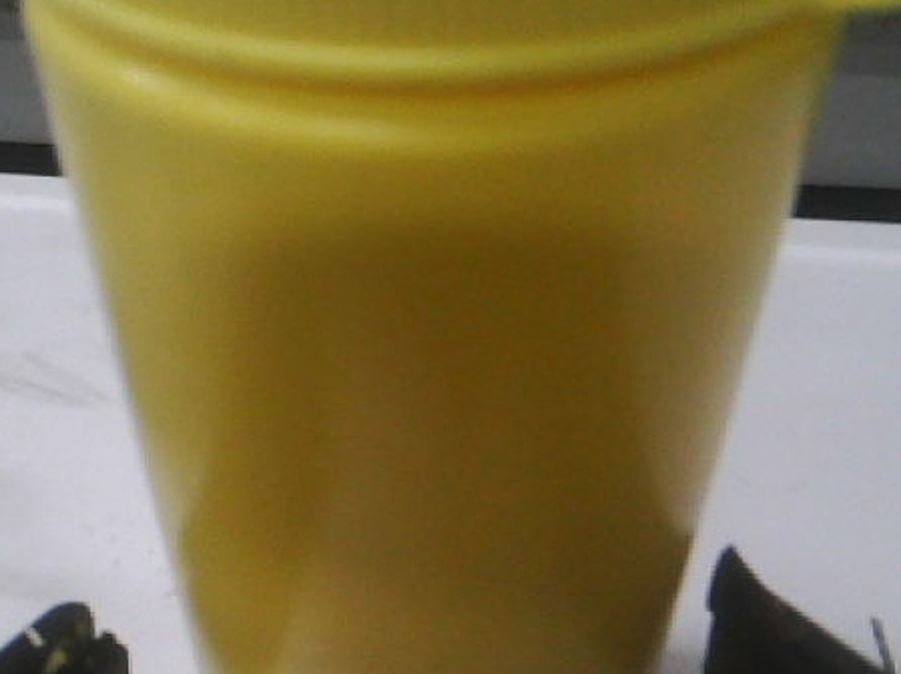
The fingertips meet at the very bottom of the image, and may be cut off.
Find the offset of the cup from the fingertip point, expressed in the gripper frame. right by 0 mm; up by 58 mm; back by 26 mm
